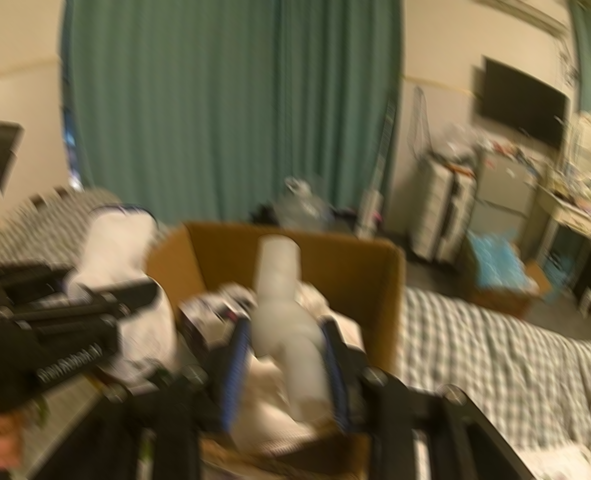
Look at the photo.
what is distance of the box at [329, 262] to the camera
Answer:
24.1 cm.
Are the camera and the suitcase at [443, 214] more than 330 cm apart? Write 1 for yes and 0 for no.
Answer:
0
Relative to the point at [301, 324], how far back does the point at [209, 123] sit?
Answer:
121.5 cm.
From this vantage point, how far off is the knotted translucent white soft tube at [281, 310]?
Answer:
10.9 cm.
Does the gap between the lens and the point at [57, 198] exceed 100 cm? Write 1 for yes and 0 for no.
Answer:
0
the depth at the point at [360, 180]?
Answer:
197.6 cm.
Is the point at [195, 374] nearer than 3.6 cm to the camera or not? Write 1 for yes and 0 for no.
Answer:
0
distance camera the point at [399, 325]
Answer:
15.0 cm.
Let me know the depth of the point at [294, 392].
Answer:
8.0 cm.
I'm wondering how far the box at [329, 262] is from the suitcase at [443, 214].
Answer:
140.4 cm.
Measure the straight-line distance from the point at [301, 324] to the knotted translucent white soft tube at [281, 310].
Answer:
1.1 cm.
